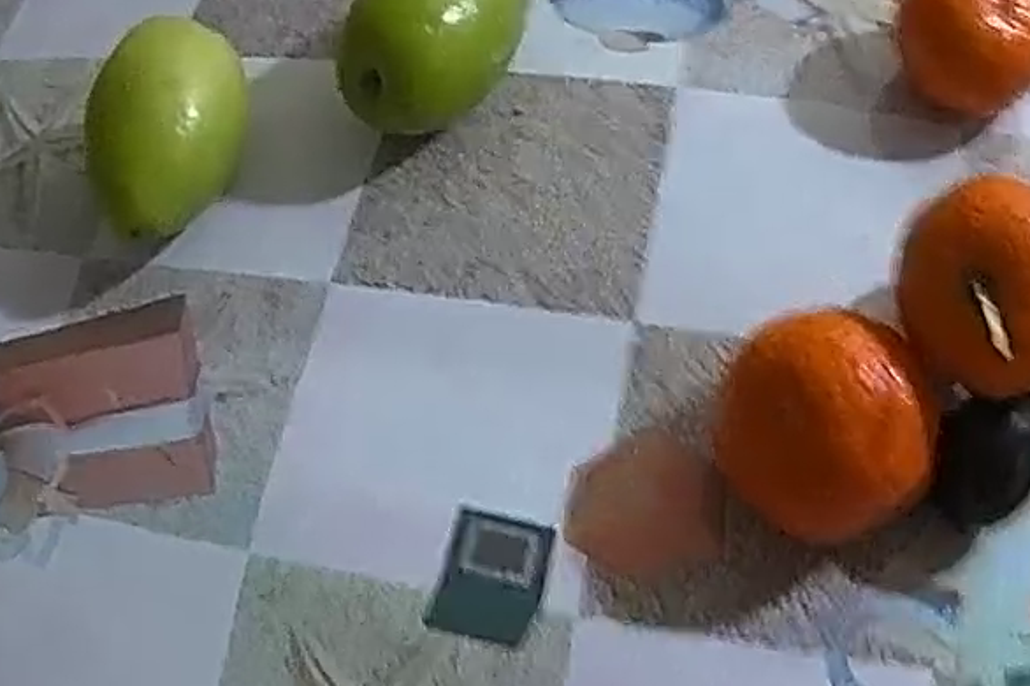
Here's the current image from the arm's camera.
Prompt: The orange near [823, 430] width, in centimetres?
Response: ~4 centimetres

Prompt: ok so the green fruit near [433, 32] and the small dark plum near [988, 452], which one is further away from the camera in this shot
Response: the green fruit

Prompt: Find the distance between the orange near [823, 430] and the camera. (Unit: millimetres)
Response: ~171 millimetres

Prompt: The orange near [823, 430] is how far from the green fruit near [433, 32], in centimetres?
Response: ~12 centimetres

